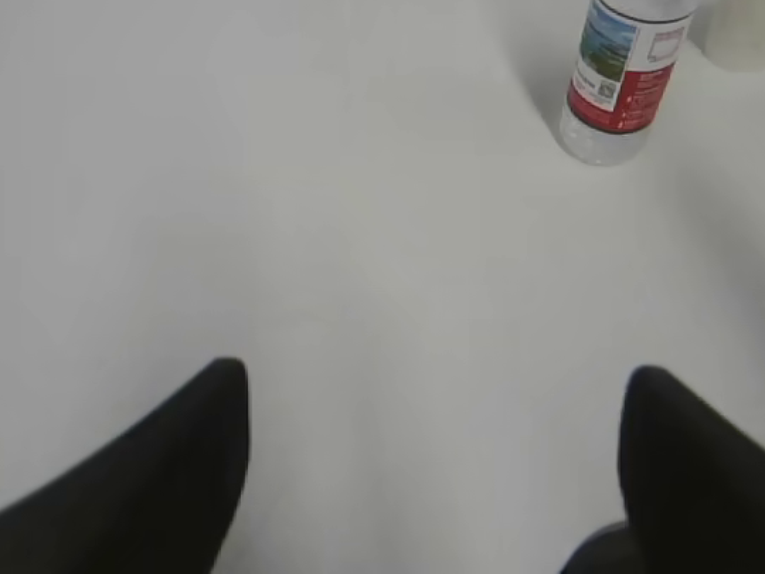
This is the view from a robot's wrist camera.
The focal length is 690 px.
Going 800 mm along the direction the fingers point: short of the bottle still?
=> nope
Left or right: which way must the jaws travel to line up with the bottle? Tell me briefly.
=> To bring the tool in line with the bottle, nudge it right.
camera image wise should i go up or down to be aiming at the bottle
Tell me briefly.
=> From the wrist cam's viewpoint, getting the tool on the bottle means going up.
